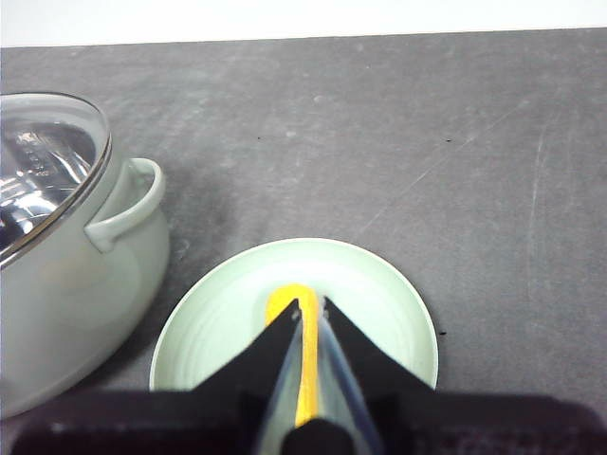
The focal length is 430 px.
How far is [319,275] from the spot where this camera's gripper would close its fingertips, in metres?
0.235

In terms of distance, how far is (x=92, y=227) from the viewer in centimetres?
27.3

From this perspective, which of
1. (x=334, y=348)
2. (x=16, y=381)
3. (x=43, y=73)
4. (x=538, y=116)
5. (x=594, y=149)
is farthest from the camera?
(x=43, y=73)

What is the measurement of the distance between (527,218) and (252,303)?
10.21 inches

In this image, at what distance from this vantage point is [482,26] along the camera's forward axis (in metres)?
0.669

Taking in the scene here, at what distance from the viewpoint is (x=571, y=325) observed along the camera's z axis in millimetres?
316

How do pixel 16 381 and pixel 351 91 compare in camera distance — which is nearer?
pixel 16 381

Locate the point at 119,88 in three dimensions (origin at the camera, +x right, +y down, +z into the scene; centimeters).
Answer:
(-30.7, -22.1, 69.1)

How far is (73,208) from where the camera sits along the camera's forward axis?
0.874ft

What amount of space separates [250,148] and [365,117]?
0.495 feet

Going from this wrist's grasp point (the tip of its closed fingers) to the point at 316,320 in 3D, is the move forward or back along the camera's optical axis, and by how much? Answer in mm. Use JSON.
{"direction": "forward", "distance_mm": 178}

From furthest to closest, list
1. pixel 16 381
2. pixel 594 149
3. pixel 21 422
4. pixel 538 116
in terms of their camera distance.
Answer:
pixel 538 116, pixel 594 149, pixel 21 422, pixel 16 381

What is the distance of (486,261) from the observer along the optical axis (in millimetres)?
366

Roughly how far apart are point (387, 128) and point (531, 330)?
29.2 cm

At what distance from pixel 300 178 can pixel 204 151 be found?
0.142 meters

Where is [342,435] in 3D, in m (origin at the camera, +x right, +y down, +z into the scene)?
(0.006, 0.041, 0.085)

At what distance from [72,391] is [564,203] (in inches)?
17.72

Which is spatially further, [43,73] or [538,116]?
[43,73]

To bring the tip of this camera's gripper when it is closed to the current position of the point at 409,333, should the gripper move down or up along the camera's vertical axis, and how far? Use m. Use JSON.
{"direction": "down", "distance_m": 0.053}

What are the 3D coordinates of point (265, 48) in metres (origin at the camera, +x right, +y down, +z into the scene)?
(-0.079, -0.304, 0.733)

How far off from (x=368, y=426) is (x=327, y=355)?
32mm

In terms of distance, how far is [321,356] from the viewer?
0.111 m

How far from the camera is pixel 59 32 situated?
2.789ft

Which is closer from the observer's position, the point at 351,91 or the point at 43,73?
the point at 351,91

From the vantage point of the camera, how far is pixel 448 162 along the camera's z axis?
1.516 feet

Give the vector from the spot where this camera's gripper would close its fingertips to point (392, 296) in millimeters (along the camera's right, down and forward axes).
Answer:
(64, 29, 203)

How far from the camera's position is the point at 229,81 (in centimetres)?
66.4
